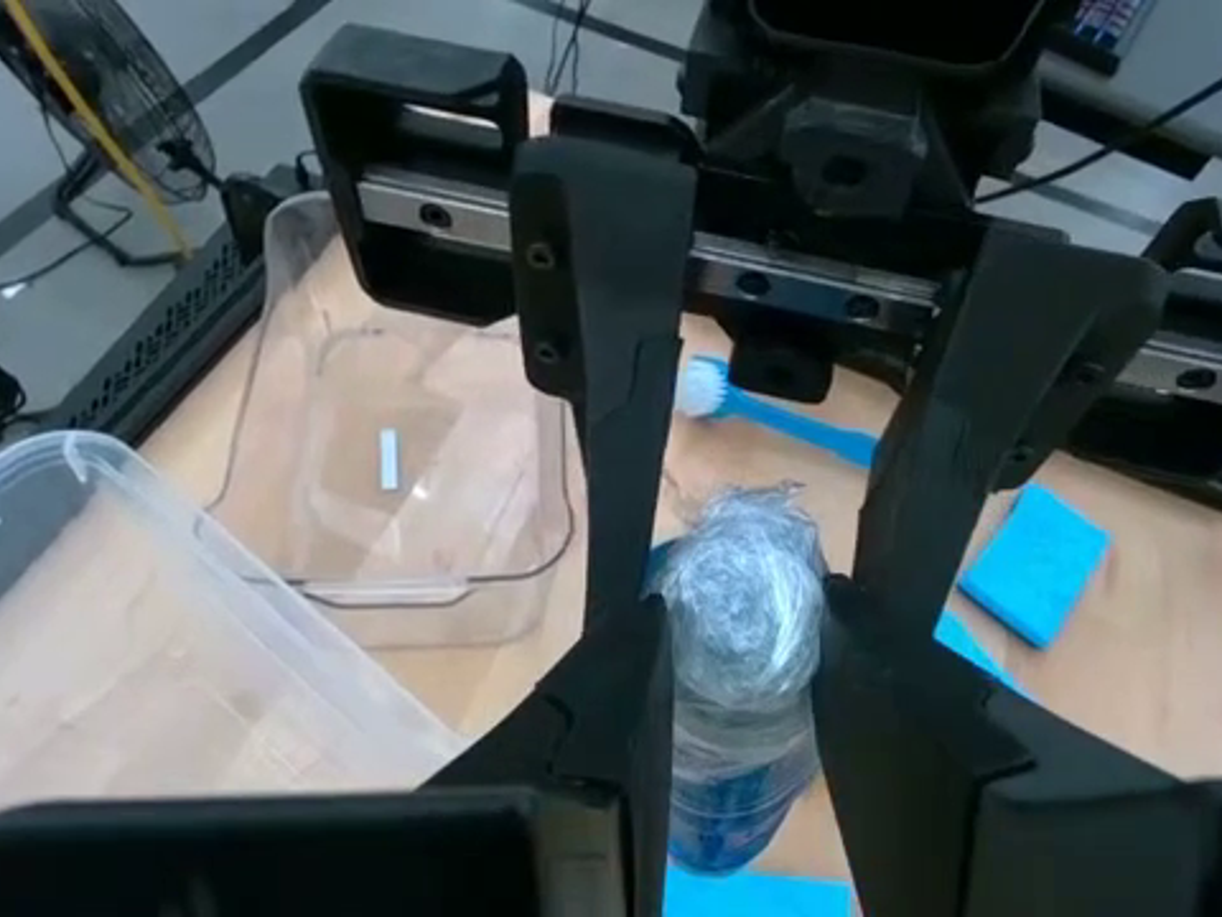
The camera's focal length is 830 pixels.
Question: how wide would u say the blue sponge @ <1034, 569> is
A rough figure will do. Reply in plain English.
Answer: Close to 0.06m.

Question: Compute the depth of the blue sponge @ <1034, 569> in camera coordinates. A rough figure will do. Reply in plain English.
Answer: Somewhere near 0.53m.

